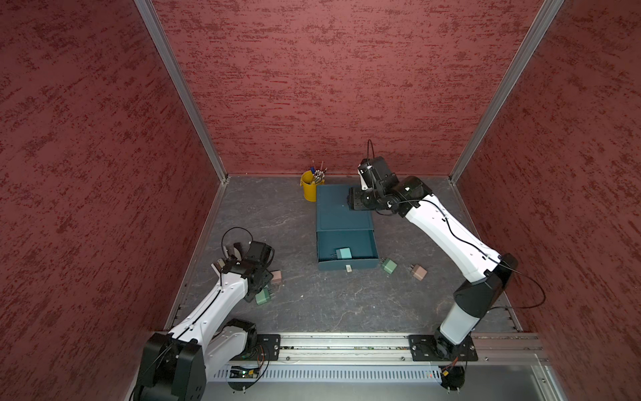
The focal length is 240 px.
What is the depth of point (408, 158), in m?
1.19
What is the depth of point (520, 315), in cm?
84.7
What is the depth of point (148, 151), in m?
0.75
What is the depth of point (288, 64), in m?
0.85
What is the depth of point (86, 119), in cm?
56.1
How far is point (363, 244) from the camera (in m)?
0.81
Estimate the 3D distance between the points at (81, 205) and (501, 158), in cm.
130.4
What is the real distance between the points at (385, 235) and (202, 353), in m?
0.77
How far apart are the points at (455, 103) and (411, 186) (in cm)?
66.3
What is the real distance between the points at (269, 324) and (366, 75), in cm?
92.5
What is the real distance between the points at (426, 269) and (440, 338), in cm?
26.7
